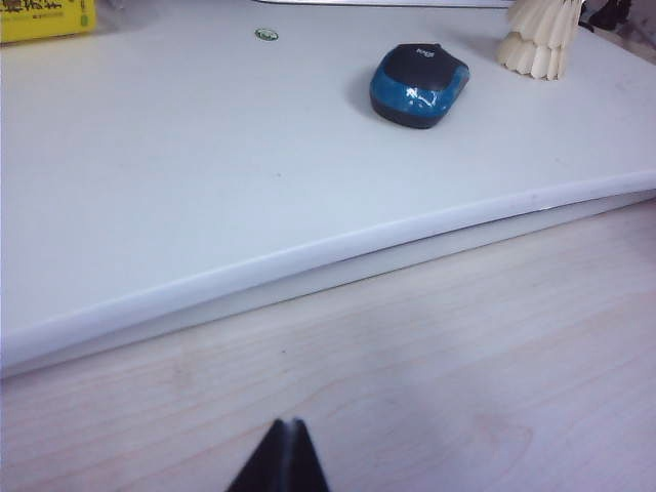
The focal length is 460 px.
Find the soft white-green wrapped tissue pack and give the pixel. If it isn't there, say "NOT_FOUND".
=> NOT_FOUND
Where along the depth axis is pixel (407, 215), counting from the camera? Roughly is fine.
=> 24 cm
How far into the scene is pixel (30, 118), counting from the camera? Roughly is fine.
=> 24 cm
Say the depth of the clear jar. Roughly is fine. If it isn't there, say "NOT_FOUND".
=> NOT_FOUND
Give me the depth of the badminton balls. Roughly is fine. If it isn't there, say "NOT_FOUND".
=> 38 cm
